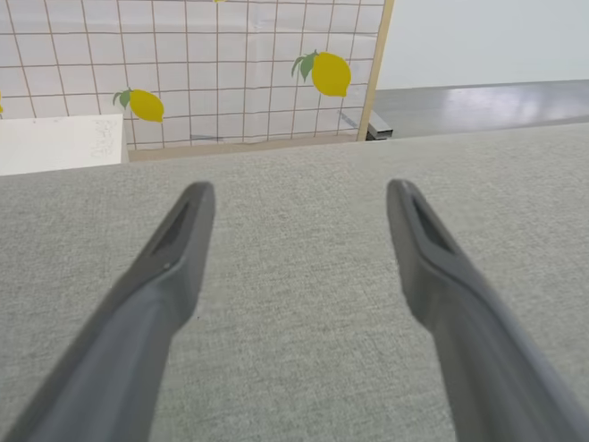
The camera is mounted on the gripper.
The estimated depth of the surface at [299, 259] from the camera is 205mm.
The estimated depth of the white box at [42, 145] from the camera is 616mm.
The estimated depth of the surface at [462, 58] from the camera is 1039mm.
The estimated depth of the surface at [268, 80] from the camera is 737mm.
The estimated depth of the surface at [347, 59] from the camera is 754mm.
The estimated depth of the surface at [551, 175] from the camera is 288mm.
